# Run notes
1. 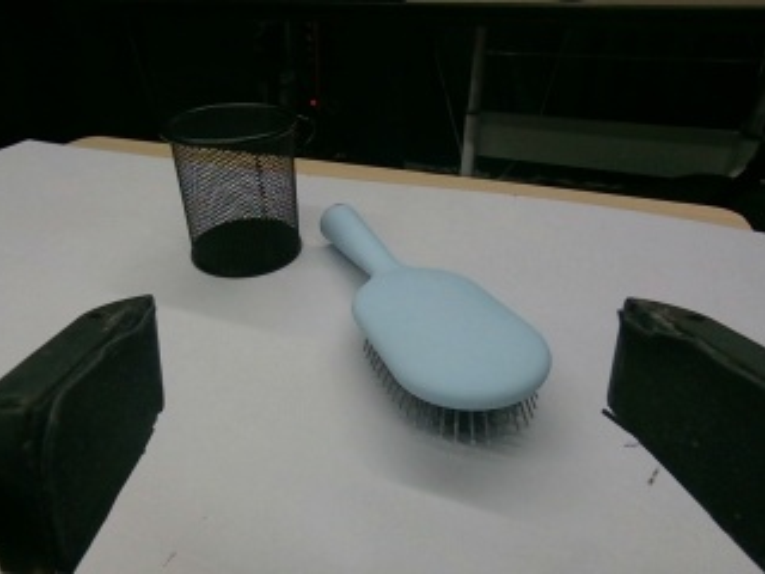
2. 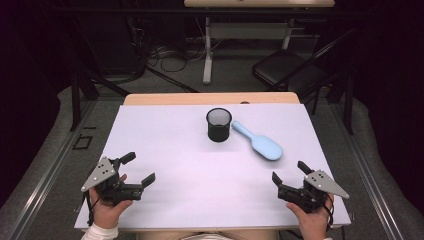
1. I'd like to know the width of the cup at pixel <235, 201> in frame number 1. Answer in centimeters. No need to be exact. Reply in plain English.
8 centimetres wide.
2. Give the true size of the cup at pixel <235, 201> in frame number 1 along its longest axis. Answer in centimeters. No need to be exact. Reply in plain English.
It comes to about 12 centimetres.
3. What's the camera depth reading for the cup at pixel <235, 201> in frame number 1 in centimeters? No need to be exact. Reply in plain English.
It's about 33 centimetres away.
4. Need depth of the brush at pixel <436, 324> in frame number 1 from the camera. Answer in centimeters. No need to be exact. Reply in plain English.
Approximately 24 centimetres.
